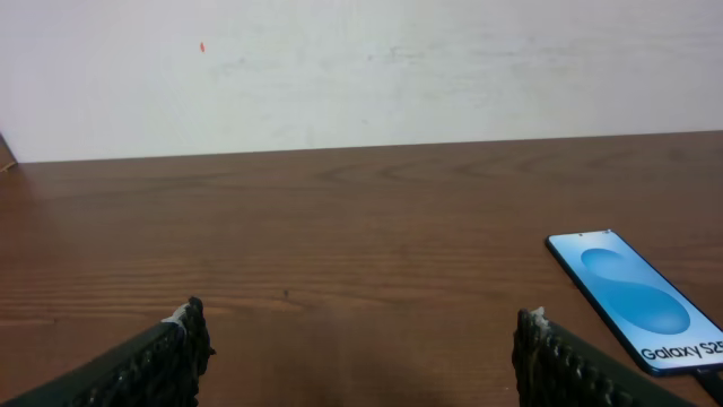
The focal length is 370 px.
I can touch the phone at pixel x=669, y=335 with my fingertips by moving 23.0 cm right, 13.7 cm down and 13.2 cm forward.
